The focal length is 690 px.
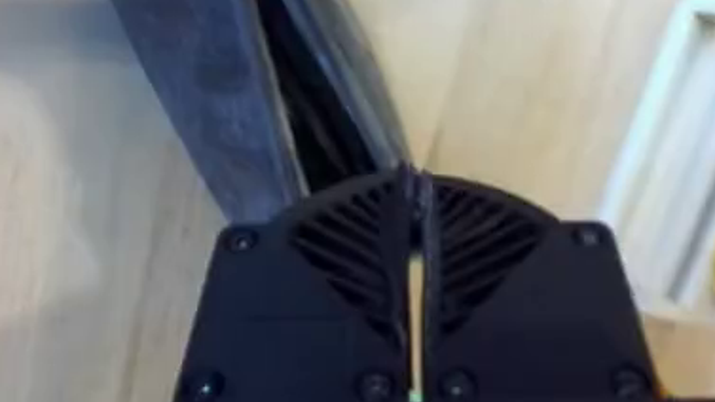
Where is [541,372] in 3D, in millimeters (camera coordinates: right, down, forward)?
(31, 29, 118)

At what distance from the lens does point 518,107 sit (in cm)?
39.4

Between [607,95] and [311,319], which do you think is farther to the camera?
[607,95]

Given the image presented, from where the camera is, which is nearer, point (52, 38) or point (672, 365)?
point (52, 38)

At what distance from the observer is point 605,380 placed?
0.378ft

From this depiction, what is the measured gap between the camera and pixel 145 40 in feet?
0.919

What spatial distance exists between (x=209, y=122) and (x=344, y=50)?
0.061 meters

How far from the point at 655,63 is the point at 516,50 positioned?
0.345ft

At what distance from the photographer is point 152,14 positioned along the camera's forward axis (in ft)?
0.879

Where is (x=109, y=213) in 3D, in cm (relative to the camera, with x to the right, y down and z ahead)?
(-11.4, 0.5, 33.2)

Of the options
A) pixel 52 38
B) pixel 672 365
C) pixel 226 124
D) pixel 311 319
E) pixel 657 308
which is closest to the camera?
pixel 311 319

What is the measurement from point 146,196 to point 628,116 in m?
0.289

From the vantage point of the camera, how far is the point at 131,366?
356 mm

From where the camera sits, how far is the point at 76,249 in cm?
33.1

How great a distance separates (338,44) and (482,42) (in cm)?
15.1

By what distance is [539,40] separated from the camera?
387 millimetres

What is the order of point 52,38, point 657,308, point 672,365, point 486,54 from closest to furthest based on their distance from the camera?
point 52,38 → point 486,54 → point 657,308 → point 672,365

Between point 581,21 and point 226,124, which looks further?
point 581,21

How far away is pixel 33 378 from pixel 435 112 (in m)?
0.235

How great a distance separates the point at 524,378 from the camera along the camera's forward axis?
11.7 centimetres

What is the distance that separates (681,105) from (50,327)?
373 millimetres

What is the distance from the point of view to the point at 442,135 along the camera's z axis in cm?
38.1

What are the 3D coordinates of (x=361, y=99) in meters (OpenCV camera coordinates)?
(0.002, -0.037, 0.249)
